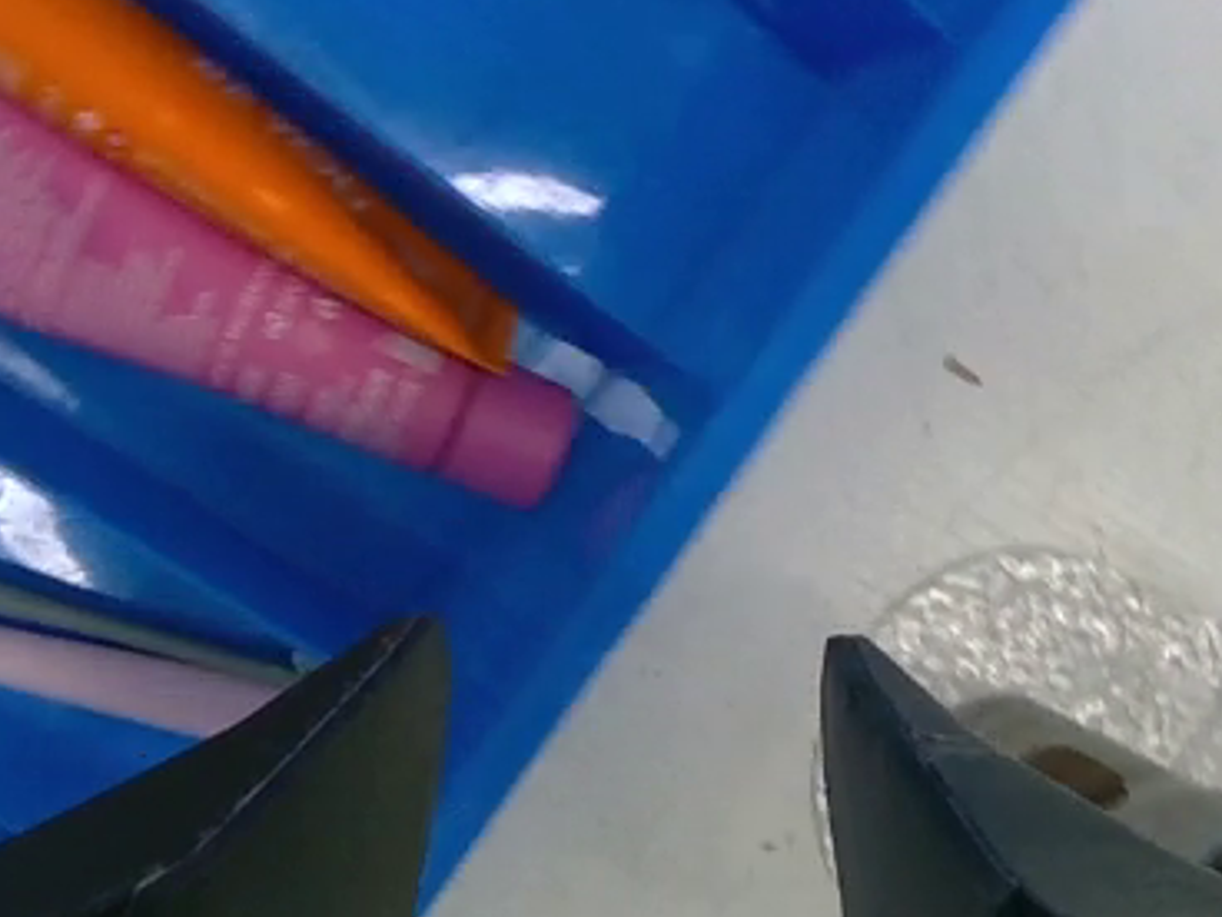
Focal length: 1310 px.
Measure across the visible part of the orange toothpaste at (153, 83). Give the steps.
True size ≈ 2.5 cm
Edge pixels: (105, 154), (182, 42)
Size in pixels = √((182 − 105)² + (154 − 42)²) = 136 px
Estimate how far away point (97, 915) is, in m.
0.068
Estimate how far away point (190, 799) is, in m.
0.093
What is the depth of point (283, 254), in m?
0.247
